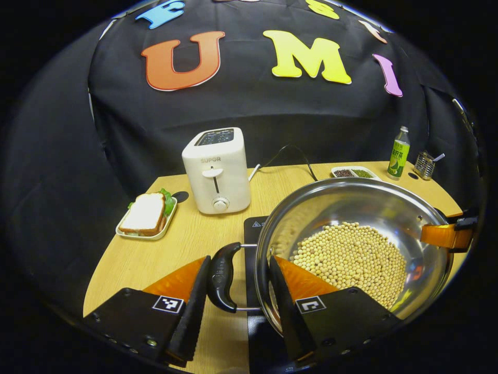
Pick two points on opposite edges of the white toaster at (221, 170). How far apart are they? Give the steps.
Actual span ≈ 11.4 cm
Edge pixels: (188, 175), (246, 167)
Span in pixels = √((246 − 188)² + (175 − 167)²) = 59 px
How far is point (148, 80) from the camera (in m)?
0.392
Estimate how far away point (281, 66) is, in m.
0.419
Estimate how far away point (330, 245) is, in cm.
18.9
